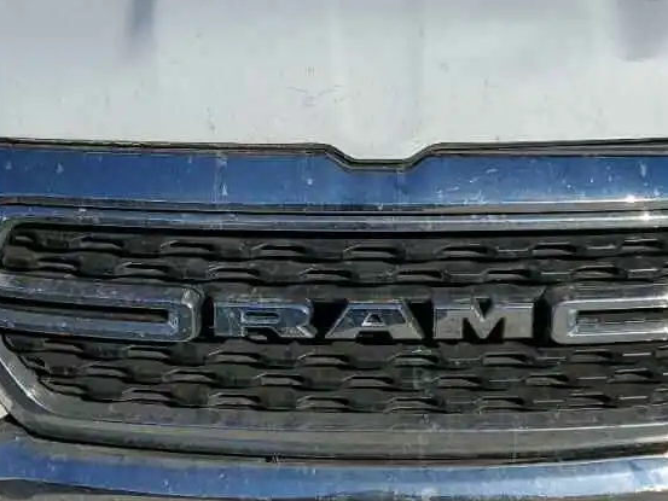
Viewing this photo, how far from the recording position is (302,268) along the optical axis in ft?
6.86

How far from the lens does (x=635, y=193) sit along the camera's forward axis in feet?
6.77

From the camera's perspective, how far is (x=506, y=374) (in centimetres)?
214

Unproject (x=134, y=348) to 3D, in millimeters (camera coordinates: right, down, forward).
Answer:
(-347, 169, 2146)

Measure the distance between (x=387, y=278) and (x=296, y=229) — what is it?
0.18 m

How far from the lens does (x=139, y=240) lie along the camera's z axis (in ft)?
6.87

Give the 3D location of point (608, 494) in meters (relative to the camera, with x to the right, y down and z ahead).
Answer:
(0.47, 0.42, 2.11)

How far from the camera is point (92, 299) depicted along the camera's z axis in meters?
2.09

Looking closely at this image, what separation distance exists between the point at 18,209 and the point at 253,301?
1.42ft

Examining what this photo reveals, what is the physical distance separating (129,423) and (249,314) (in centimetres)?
30

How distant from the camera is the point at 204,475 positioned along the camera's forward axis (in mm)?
2117

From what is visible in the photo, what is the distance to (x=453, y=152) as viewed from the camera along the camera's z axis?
82.5 inches

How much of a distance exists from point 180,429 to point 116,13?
2.71 feet

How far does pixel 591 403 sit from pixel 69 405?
93cm

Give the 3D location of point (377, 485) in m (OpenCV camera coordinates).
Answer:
(0.07, 0.40, 2.11)

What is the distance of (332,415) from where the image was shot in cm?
216

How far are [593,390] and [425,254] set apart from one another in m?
0.39

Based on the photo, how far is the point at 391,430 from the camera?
84.1 inches
